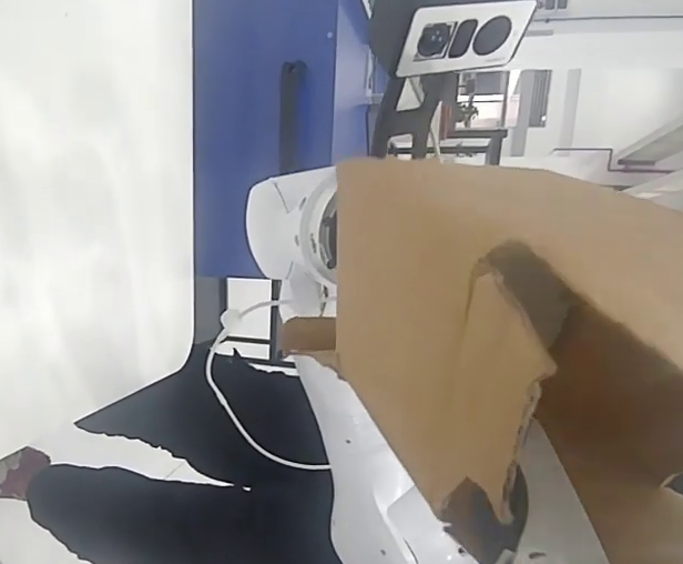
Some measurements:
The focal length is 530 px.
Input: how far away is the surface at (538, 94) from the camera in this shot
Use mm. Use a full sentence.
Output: The distance from the camera to the surface at (538, 94) is 6836 millimeters.
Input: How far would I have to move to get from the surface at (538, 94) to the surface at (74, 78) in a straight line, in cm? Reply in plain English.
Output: Straight-line distance, the surface at (538, 94) to the surface at (74, 78): 706.7 centimeters.
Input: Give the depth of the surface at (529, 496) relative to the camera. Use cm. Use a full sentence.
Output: The depth of the surface at (529, 496) is 10.0 centimeters.
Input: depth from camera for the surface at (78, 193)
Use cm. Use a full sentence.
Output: The depth of the surface at (78, 193) is 44.8 centimeters.
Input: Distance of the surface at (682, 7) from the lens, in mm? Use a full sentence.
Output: Looking through the camera, the surface at (682, 7) is about 5362 millimeters away.
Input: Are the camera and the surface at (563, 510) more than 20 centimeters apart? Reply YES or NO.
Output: NO
